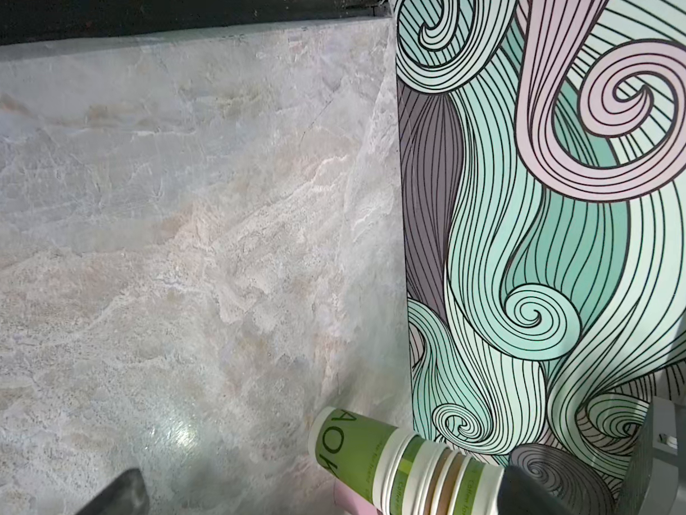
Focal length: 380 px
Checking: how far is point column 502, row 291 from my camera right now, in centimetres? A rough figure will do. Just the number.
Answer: 61
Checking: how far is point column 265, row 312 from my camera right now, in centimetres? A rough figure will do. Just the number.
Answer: 35
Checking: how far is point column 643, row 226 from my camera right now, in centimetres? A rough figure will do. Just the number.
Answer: 47
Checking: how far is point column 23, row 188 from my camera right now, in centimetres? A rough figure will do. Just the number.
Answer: 19
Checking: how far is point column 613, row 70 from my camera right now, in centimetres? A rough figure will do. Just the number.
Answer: 42
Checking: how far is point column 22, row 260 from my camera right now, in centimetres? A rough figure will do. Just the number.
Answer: 19
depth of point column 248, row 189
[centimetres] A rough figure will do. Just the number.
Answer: 32
